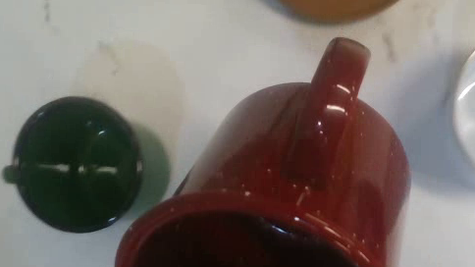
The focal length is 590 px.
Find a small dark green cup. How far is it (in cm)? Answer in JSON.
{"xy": [79, 164], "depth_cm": 43.5}
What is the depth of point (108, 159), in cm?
43.8
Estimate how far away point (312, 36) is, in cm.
42.7
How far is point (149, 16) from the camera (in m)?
0.438
